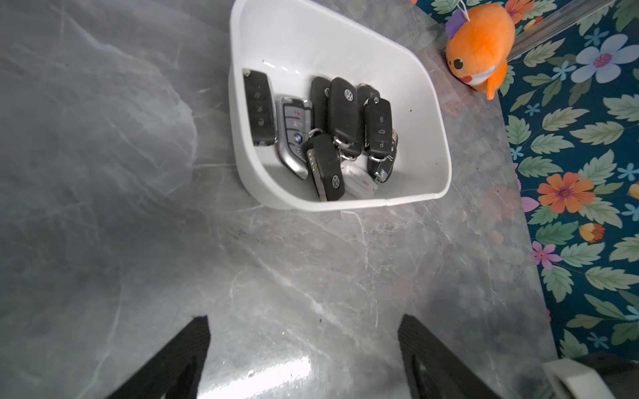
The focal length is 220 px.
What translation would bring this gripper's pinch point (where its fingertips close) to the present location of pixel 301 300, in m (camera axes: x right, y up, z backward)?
(-0.008, -0.034, -0.108)

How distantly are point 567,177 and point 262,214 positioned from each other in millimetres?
704

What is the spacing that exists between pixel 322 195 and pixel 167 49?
17.5cm

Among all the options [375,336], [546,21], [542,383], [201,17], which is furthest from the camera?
[546,21]

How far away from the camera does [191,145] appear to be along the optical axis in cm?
18.0

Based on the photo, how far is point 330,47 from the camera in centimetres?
22.5

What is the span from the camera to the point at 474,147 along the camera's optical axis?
456mm

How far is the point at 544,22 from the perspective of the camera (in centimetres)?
51.8

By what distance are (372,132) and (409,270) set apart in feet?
0.555

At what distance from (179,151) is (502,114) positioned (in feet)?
2.433

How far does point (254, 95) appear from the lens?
191 mm

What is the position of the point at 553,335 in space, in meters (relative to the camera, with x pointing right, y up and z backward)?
(0.569, -0.294, -0.518)

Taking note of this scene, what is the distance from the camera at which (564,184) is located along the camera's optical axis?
51.1cm

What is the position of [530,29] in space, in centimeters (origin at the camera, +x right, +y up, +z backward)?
(53.3, 38.8, -53.7)

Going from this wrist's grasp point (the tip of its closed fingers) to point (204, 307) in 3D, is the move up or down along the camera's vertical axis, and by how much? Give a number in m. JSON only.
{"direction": "down", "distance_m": 0.023}

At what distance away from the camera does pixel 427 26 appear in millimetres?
447

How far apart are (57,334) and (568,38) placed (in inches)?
36.48

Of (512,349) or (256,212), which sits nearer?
(256,212)

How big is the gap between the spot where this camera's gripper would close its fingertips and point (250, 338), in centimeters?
10.6

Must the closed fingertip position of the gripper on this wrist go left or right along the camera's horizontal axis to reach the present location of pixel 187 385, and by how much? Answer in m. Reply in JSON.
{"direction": "left", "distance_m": 0.044}

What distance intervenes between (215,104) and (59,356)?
7.32 inches

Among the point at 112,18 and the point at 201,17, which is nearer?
the point at 112,18

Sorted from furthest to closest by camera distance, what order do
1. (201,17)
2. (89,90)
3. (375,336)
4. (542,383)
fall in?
1. (542,383)
2. (375,336)
3. (201,17)
4. (89,90)

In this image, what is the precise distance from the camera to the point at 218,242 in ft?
0.581

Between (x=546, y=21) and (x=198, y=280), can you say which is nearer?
(x=198, y=280)

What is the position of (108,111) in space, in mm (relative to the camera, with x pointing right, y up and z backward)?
(-141, 59, -156)

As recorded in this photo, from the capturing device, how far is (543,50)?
542mm
